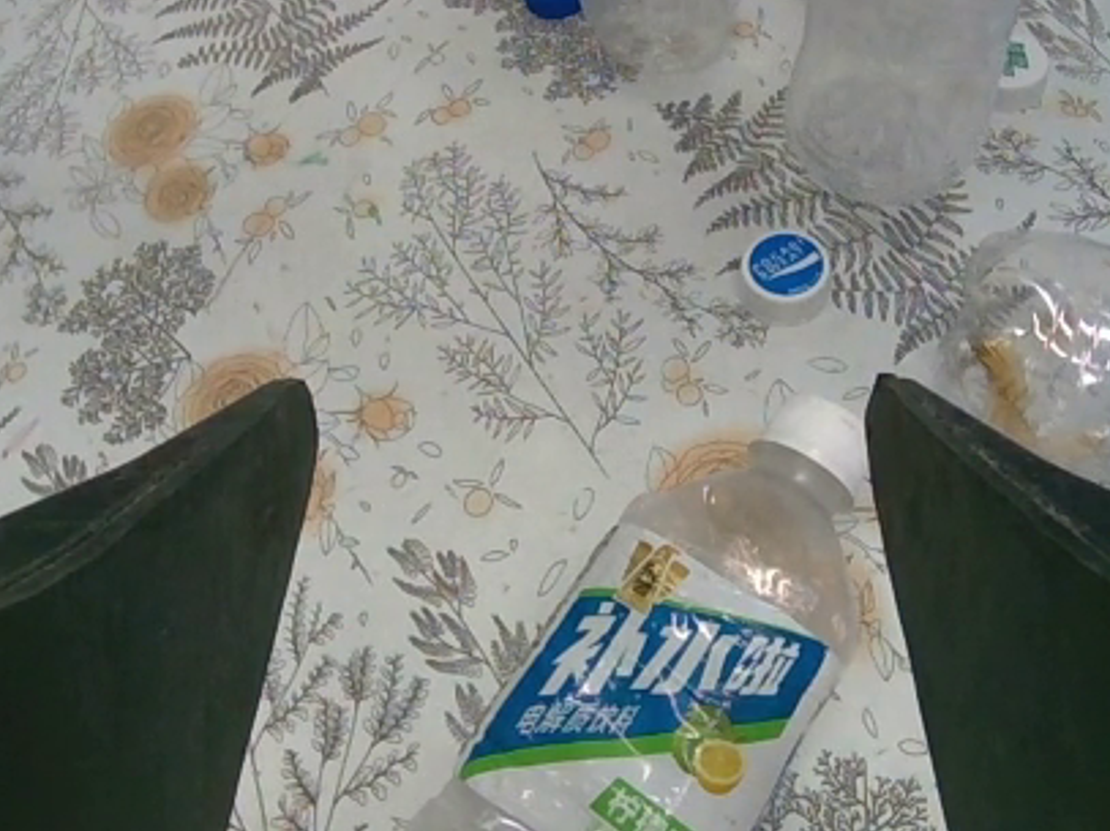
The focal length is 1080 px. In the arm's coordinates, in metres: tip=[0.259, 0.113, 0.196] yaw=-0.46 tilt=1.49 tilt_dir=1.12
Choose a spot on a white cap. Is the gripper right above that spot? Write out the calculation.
White cap: pixel (816, 437)
Spot straight below the gripper: (656, 646)
Gap right in the image ≈ 0.043 m
Gap up in the image ≈ 0.058 m
Image right, in the arm's axes = (cos(yaw), sin(yaw)) = (cos(-0.46), sin(-0.46)) = (0.896, -0.444)
Image up, in the arm's axes = (-sin(yaw), cos(yaw)) = (0.444, 0.896)
Move = gap right × image right + gap up × image up = 0.043 × (0.896, -0.444) + 0.058 × (0.444, 0.896) = (0.064, 0.033) m
Goal = tip + move = (0.259, 0.113) + (0.064, 0.033) = (0.323, 0.146) m
Distance to move = √(0.064² + 0.033²) = 0.072 m
Lined up (within 0.02 m)? 0.072 ≥ 0.02, so no
